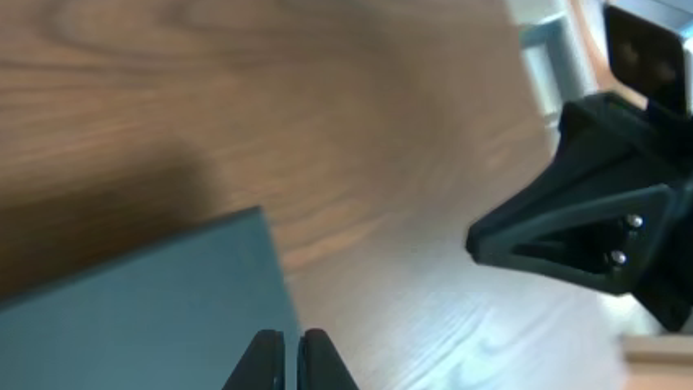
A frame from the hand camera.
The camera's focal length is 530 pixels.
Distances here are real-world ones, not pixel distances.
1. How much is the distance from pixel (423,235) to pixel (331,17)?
I'd say 27.0 cm.
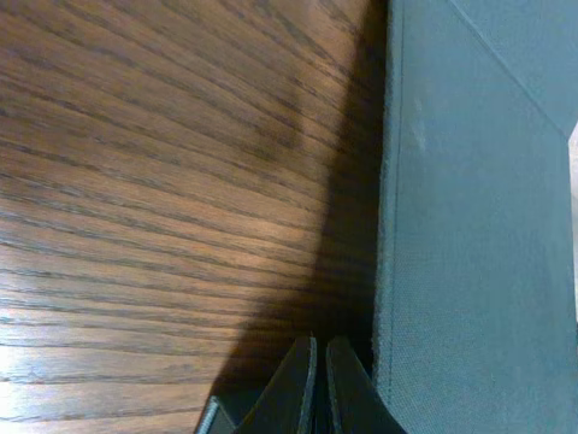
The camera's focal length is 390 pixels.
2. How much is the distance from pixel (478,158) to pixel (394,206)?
I'd say 6.1 cm.
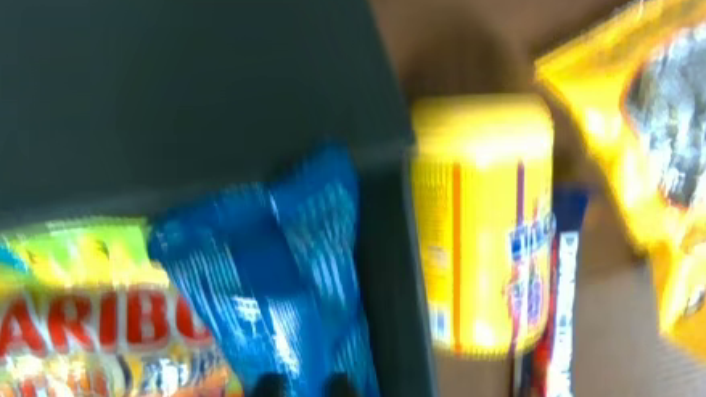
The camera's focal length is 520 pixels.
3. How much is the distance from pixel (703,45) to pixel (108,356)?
I'd say 28.0 cm.
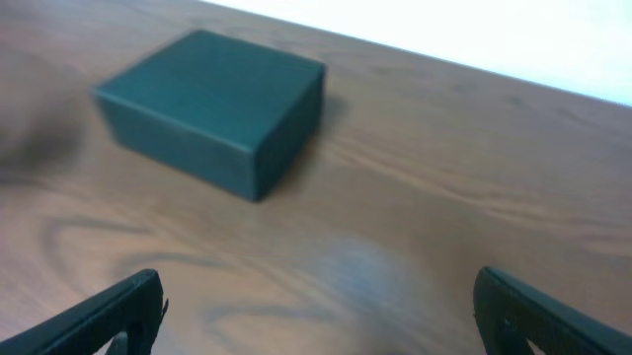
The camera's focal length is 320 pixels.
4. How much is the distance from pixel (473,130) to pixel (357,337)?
I'd say 34.1 cm.
